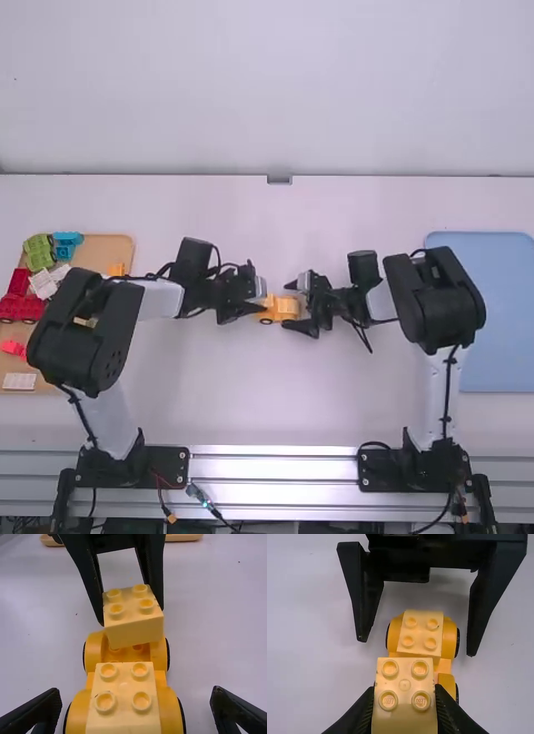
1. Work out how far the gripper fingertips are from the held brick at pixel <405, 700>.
11 millimetres
